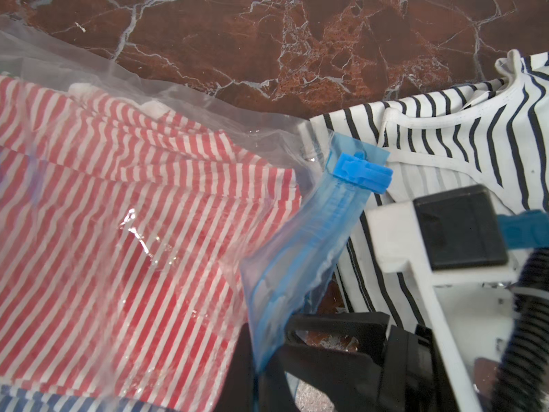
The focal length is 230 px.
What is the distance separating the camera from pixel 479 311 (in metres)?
0.110

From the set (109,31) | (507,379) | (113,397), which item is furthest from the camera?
(109,31)

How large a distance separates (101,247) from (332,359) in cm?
16.6

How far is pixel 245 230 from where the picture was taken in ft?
0.595

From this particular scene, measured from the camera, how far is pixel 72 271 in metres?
0.152

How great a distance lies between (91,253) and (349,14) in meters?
0.339

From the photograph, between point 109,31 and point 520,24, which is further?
point 520,24

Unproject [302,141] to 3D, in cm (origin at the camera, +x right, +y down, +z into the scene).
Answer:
(2.4, -5.5, 21.5)

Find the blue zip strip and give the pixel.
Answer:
(312, 228)

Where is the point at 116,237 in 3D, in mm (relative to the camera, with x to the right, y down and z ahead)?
(-118, 22, 161)

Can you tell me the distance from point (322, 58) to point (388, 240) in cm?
21.2

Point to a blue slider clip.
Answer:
(363,173)

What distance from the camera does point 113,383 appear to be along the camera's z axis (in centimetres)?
14.7

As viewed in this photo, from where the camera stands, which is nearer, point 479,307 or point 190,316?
point 479,307

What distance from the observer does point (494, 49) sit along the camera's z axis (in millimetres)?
311

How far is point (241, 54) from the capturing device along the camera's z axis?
22.9cm

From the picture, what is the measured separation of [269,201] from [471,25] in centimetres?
34.5

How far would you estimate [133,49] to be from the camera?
0.203m

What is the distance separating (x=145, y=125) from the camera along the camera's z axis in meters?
0.171
